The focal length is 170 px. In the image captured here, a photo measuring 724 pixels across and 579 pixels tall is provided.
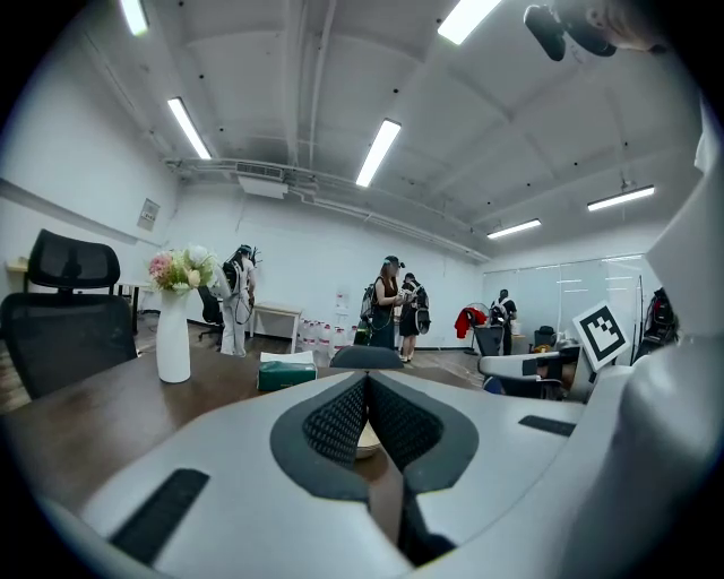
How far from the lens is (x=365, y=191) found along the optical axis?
10.889ft

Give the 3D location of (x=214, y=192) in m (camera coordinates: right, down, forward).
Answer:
(-3.128, -2.025, 2.643)

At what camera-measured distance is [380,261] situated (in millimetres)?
3623

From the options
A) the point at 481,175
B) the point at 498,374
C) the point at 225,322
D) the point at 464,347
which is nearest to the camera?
the point at 498,374

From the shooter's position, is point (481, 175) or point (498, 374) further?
point (481, 175)

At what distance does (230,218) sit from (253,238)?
69.3 centimetres

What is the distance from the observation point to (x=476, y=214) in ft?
12.502

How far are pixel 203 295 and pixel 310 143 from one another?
2929 millimetres

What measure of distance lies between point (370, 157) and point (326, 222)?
69.83 inches

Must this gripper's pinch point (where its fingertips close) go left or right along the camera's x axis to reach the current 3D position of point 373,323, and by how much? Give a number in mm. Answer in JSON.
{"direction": "right", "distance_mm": 115}

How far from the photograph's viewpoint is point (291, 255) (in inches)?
122.61

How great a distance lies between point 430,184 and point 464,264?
2390 millimetres

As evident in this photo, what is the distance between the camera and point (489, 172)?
7.883 feet

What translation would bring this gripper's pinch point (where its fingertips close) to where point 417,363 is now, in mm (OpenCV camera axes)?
(1011, 1340, 2839)

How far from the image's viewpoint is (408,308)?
2.815 metres

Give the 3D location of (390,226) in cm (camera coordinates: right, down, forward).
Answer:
(57.9, -129.5, 342.6)

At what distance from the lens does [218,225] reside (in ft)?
8.842

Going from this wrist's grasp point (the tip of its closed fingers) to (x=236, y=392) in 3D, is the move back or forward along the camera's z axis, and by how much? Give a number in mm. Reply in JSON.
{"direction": "forward", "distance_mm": 224}

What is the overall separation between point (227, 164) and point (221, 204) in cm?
87.1

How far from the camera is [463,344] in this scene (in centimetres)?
420.2

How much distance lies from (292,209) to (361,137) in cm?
188.6

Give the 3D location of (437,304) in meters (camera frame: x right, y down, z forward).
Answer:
(1.823, 0.396, 4.004)

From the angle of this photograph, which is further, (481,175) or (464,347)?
(464,347)

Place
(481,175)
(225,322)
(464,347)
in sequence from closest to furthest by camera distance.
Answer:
(225,322)
(481,175)
(464,347)

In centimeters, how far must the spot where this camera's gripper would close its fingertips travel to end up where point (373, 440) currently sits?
29.5

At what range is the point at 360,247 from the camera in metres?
3.517

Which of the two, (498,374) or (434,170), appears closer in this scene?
(498,374)
